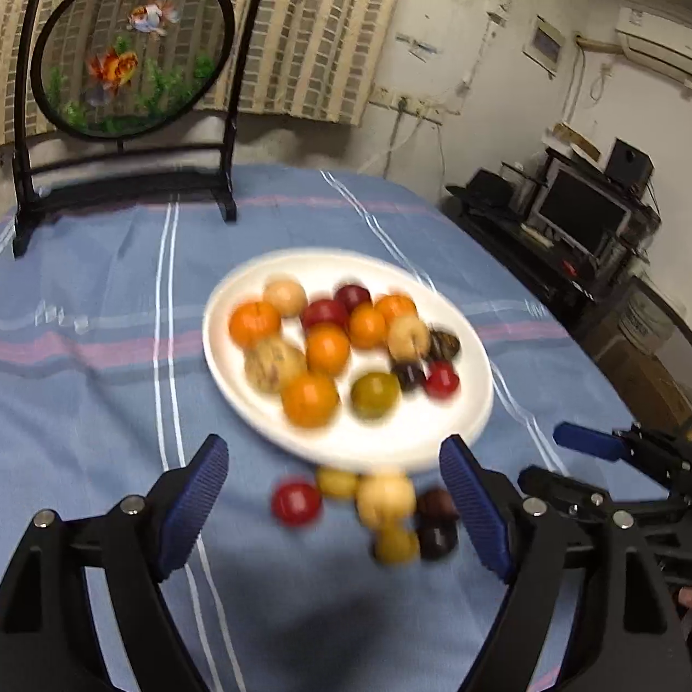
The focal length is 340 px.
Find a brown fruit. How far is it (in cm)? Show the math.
Pixel: (274, 363)
Endpoints: (249, 383), (292, 344)
Span in pixels = sqrt((292 - 249)^2 + (383 - 344)^2) = 58 px
Physical span ≈ 4.2 cm
Distance = focal length * physical span / span in pixels = 340 * 4.2 / 58 = 24.6 cm
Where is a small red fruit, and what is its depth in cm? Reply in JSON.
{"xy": [441, 380], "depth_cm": 26.9}
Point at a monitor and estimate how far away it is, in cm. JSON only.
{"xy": [585, 214], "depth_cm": 105.6}
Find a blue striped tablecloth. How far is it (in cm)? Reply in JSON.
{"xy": [58, 384], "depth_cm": 19.8}
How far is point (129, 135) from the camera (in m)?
0.347
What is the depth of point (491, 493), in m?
0.077
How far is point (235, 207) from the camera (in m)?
0.453
